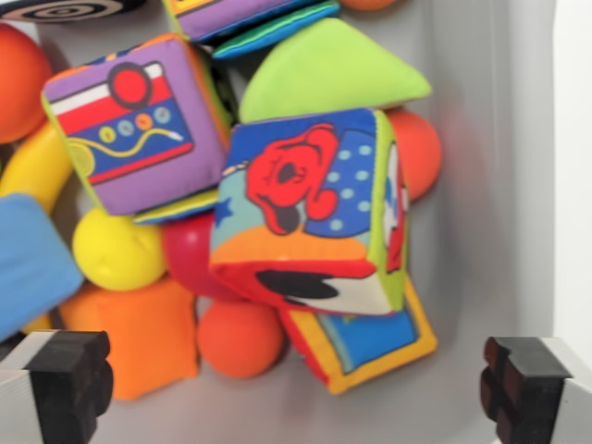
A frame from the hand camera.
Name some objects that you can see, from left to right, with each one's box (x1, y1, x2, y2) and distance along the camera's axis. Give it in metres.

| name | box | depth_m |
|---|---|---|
| orange ball | [0, 24, 52, 143] | 0.269 |
| blue fabric block | [0, 194, 83, 341] | 0.292 |
| yellow curved block | [0, 122, 73, 214] | 0.304 |
| yellow curved block | [21, 314, 52, 335] | 0.344 |
| purple fabric cube | [43, 34, 229, 215] | 0.247 |
| orange fabric block | [60, 278, 198, 400] | 0.331 |
| yellow ball | [73, 208, 166, 290] | 0.294 |
| red ball | [163, 213, 243, 301] | 0.280 |
| orange ball | [197, 301, 285, 378] | 0.315 |
| red dog fabric cube | [210, 109, 406, 315] | 0.202 |
| blue fabric block | [213, 0, 340, 60] | 0.234 |
| blue fabric block | [319, 309, 417, 374] | 0.284 |
| orange ball | [387, 108, 442, 201] | 0.280 |

